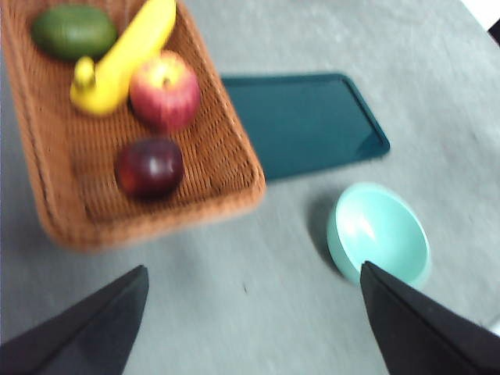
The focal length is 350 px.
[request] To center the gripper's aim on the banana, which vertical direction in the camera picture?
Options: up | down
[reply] up
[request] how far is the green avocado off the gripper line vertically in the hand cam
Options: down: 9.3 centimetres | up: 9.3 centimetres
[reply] up: 9.3 centimetres
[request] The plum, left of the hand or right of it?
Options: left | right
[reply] left
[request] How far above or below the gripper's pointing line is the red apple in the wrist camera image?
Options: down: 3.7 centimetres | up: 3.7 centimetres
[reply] up: 3.7 centimetres
